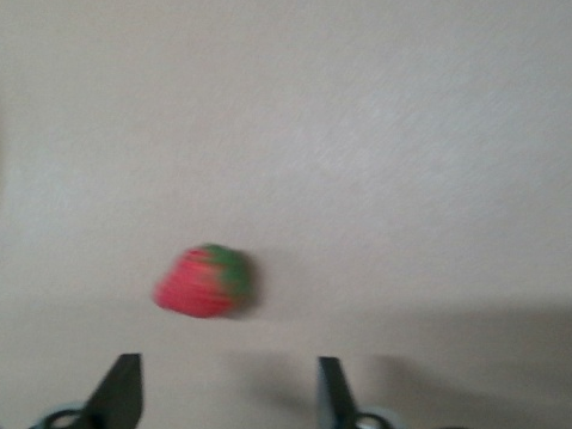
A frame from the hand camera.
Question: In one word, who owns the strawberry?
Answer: Unknown

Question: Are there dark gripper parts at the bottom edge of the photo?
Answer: Yes, there are.

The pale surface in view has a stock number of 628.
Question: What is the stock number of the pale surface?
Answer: It is 628.

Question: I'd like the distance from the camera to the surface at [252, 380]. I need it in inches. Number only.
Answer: 8.0

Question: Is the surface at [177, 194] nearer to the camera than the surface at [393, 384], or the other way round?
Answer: surface at [393, 384]

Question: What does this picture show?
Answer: A slightly blurry red strawberry with a green top lies on a plain pale surface, with two dark gripper fingers at the bottom of the view.

